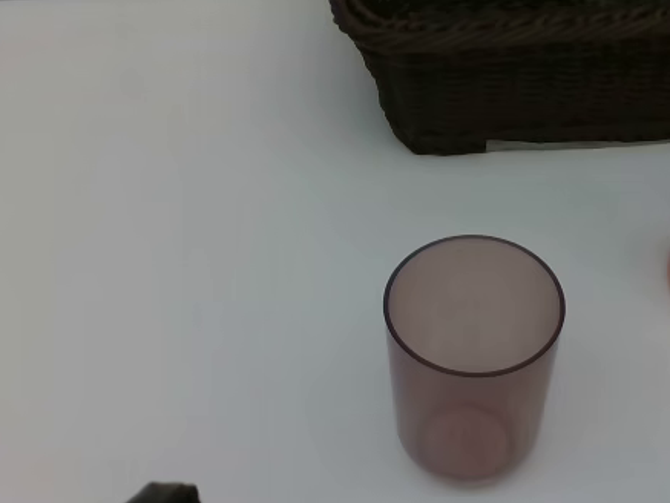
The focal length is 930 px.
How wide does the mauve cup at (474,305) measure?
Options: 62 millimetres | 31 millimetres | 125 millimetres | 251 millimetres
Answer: 62 millimetres
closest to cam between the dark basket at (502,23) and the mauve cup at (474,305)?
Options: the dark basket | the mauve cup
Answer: the mauve cup
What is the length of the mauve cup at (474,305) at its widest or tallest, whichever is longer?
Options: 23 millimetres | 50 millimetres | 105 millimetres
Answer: 105 millimetres
